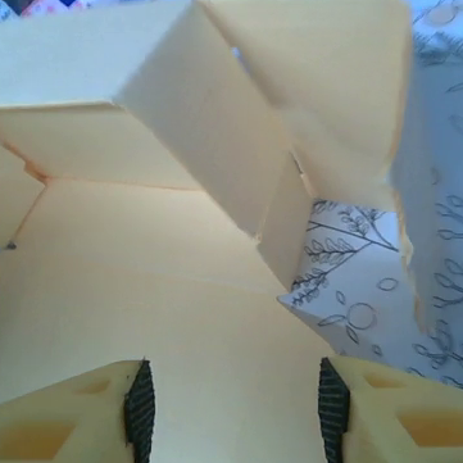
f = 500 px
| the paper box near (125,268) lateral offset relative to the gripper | Left by 1.8 in. |
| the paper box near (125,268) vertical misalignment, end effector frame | Down by 1.9 in. |
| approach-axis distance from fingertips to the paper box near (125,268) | 4.4 in. |
